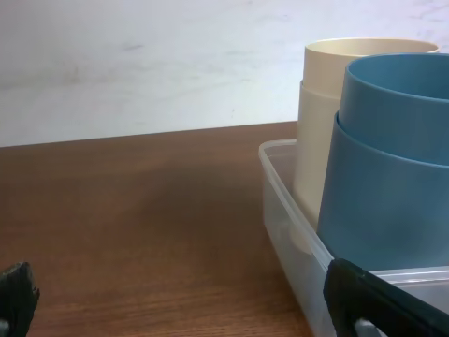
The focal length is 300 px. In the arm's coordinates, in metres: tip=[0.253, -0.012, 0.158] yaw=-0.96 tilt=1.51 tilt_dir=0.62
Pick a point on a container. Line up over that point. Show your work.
Container: pixel (445, 285)
Spot straight below the gripper: below the image
Gap right in the image: about 0.147 m
Gap up in the image: about 0.053 m
Image right, in the arm's axes = (cos(yaw), sin(yaw)) = (cos(-0.96), sin(-0.96)) = (0.574, -0.819)
Image up, in the arm's axes = (-sin(yaw), cos(yaw)) = (0.819, 0.574)
Move = gap right * image right + gap up * image up = 0.147 * (0.574, -0.819) + 0.053 * (0.819, 0.574) = (0.128, -0.090) m
New position = tip + move = (0.253, -0.012) + (0.128, -0.090) = (0.381, -0.102) m
Distance to move = sqrt(0.128^2 + (-0.090)^2) = 0.156 m
Already lined up (within 0.02 m)? 0.156 >= 0.02, so no
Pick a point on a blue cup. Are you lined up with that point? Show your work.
Blue cup: pixel (401, 211)
Spot straight below the gripper: below the image
Gap right in the image: about 0.115 m
Gap up in the image: about 0.063 m
Image right, in the arm's axes = (cos(yaw), sin(yaw)) = (cos(-0.96), sin(-0.96)) = (0.574, -0.819)
Image up, in the arm's axes = (-sin(yaw), cos(yaw)) = (0.819, 0.574)
Move = gap right * image right + gap up * image up = 0.115 * (0.574, -0.819) + 0.063 * (0.819, 0.574) = (0.118, -0.058) m
New position = tip + move = (0.253, -0.012) + (0.118, -0.058) = (0.371, -0.070) m
Distance to move = sqrt(0.118^2 + (-0.058)^2) = 0.131 m
Lined up (within 0.02 m)? 0.131 >= 0.02, so no
